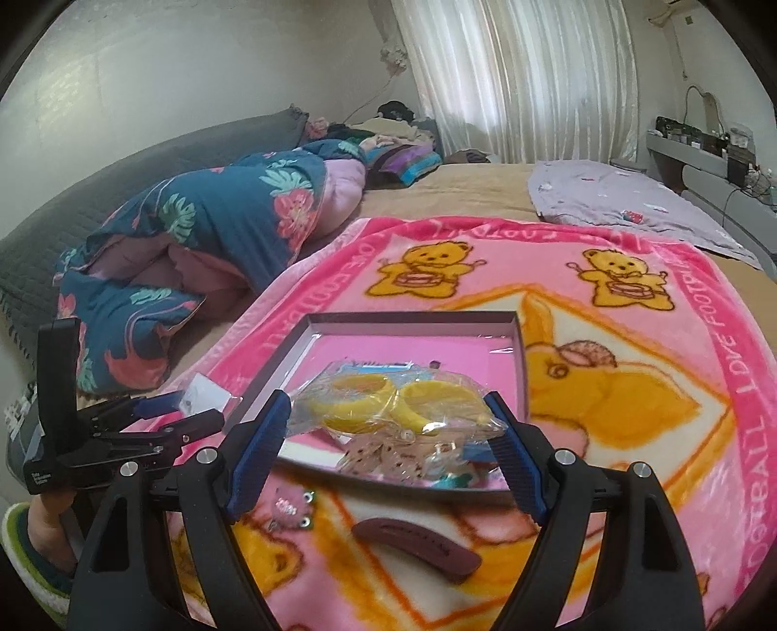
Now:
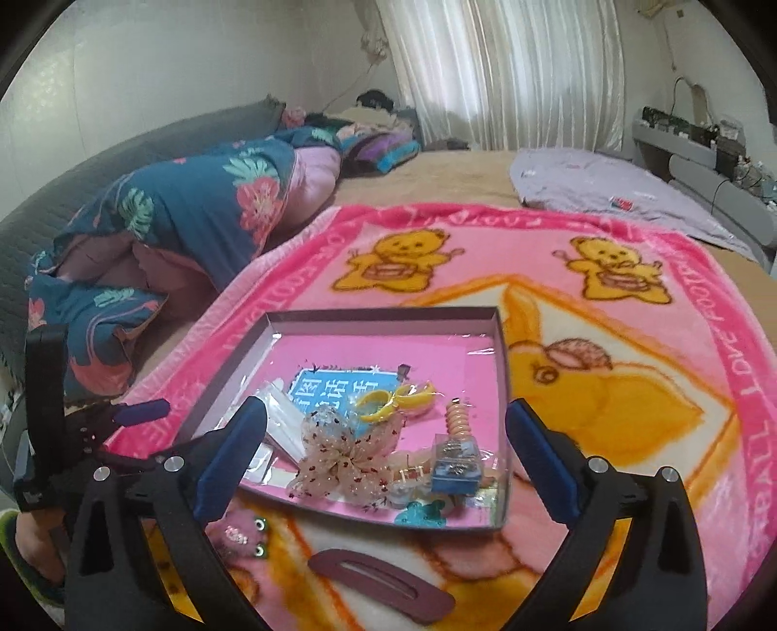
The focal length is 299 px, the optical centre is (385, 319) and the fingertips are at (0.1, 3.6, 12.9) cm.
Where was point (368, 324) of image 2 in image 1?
[401, 326]
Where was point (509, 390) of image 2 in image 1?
[526, 383]
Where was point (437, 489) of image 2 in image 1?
[467, 458]
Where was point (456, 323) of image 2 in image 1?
[480, 325]
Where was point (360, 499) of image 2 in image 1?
[401, 471]
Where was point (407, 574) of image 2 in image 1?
[440, 537]
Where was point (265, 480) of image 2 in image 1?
[315, 460]
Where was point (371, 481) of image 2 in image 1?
[409, 465]
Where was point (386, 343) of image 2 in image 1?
[418, 342]
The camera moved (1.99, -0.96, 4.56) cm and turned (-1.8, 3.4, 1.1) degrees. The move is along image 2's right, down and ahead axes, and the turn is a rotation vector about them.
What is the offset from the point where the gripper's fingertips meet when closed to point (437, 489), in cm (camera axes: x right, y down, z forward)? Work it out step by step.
Same point in image 1: (467, 458)
Lens distortion: too large to triangulate
Estimated depth ≈ 16.1 cm
Right of the camera ≈ 3.2 cm
Down from the camera ≈ 10.6 cm
Offset = (right, down, depth) − fingertips = (3.2, 10.6, 16.1) − (0.1, 3.6, 12.9) = (3.1, 7.0, 3.2) cm
Between the fingers? no
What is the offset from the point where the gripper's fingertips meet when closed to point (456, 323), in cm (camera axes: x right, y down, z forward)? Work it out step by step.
Same point in image 1: (480, 325)
Lens distortion: small
Corrected for the turn = (480, 325) rotated by (1.8, -3.4, -1.1) degrees = (461, 314)
Parallax in y = 314 − 323 = -9 px, too small to triangulate
Estimated depth ≈ 32.8 cm
Right of the camera ≈ 8.0 cm
Down from the camera ≈ 0.5 cm
Offset = (right, down, depth) − fingertips = (8.0, 0.5, 32.8) − (0.1, 3.6, 12.9) = (7.9, -3.1, 19.9) cm
Between the fingers? no
